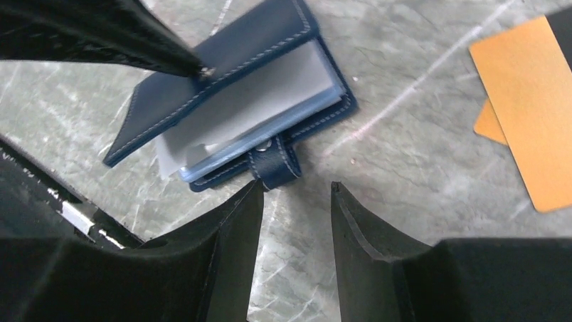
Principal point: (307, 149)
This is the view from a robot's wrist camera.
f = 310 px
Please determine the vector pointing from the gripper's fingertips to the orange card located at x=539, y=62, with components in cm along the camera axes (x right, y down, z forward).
(11.4, -5.9, -0.6)
